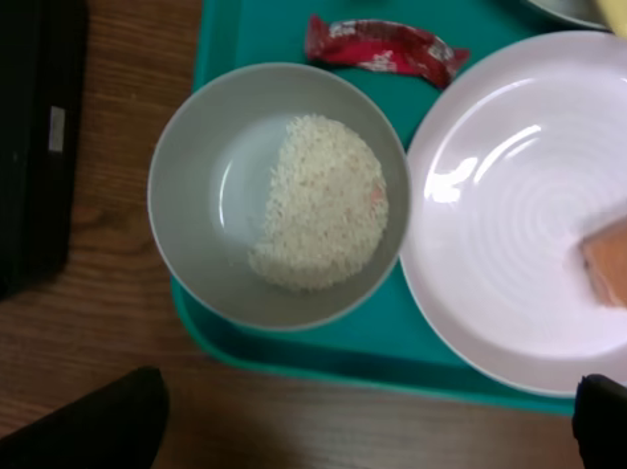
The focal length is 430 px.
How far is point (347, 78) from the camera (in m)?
0.236
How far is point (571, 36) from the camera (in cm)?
21.3
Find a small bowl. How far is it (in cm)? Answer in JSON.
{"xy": [226, 130], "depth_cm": 21.9}
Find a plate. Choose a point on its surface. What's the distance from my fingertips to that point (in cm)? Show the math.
Where the fingertips would meet: at (367, 392), depth ~ 9.5 cm
Plate: at (581, 134), depth ~ 23.4 cm
Ahead = object depth - fingertip depth = 23.4 - 9.5 = 13.9 cm
Right of the fingertips ~ 11.5 cm
Down from the fingertips ~ -9.1 cm
Straight-line distance = sqrt(ahead**2 + right**2 + down**2) = sqrt(13.9**2 + 11.5**2 + (-9.1)**2) = 20.2 cm
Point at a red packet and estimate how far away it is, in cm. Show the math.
Location: (378, 45)
Edge pixels: (308, 32), (461, 64)
Span in pixels = sqrt((461 - 308)**2 + (64 - 32)**2) = 156 px
Actual span ~ 8.1 cm
Depth = focal length * actual span / span in pixels = 430 * 8.1 / 156 = 22.3 cm
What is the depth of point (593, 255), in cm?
22.1
